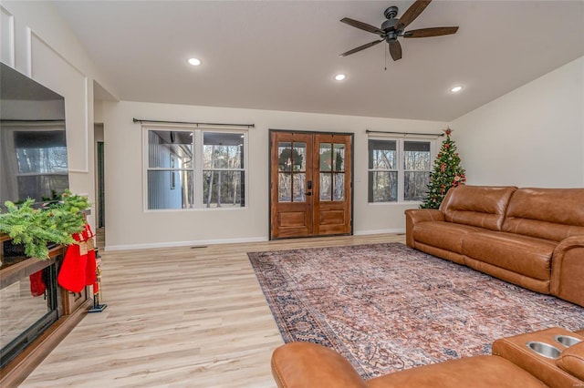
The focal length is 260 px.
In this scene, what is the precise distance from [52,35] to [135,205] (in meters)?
2.57

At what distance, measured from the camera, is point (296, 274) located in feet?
10.4

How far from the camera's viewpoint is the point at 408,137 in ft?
18.8

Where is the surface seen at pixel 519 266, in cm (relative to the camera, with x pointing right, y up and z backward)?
(232, -74, -269)

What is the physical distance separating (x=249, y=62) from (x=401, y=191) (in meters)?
4.14

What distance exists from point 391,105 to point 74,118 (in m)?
4.86

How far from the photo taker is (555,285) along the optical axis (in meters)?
2.44

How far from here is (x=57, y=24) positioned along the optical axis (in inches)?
103

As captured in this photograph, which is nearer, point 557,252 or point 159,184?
point 557,252

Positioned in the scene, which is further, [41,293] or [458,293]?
[458,293]

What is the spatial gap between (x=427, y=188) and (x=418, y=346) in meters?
4.83

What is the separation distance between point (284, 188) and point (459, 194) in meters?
2.94

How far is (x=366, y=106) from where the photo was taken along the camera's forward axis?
5008 millimetres

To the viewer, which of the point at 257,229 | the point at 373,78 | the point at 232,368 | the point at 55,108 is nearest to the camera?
the point at 232,368

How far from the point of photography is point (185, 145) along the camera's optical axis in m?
4.70

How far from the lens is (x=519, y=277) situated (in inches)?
107

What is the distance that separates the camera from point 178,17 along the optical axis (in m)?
2.80

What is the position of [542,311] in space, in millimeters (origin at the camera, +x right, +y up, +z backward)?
(2130, -997, -2246)

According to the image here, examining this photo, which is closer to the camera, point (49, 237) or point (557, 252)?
point (49, 237)

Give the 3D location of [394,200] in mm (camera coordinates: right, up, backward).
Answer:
(2266, -151, -5832)

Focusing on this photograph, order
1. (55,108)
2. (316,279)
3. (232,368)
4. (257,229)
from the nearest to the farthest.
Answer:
(232,368) → (55,108) → (316,279) → (257,229)

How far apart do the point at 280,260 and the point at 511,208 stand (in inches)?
124

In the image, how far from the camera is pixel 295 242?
479 cm
